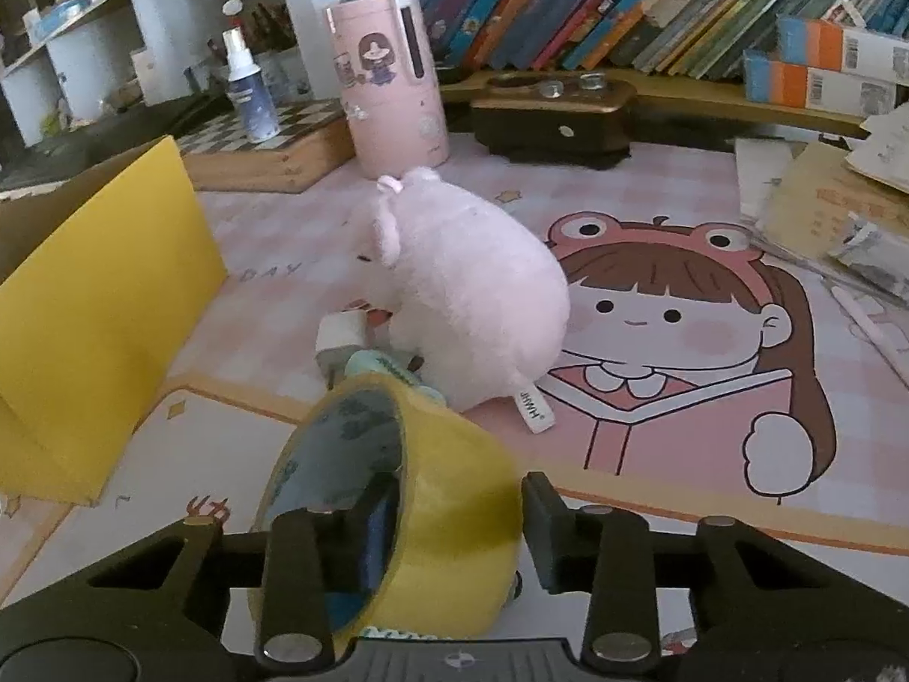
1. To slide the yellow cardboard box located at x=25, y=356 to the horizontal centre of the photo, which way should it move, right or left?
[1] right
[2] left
1
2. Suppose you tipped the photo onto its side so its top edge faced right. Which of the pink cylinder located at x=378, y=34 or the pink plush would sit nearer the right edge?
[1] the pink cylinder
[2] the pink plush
1
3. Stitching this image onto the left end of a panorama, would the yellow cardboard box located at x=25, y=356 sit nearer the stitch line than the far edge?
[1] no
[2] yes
1
